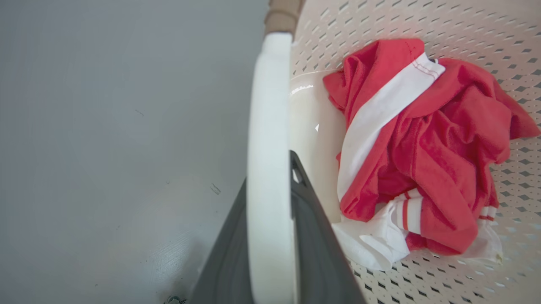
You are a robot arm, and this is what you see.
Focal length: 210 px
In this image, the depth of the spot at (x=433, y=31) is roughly 16 cm.
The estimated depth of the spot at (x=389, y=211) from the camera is 16 cm.
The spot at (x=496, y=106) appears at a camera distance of 14 cm.
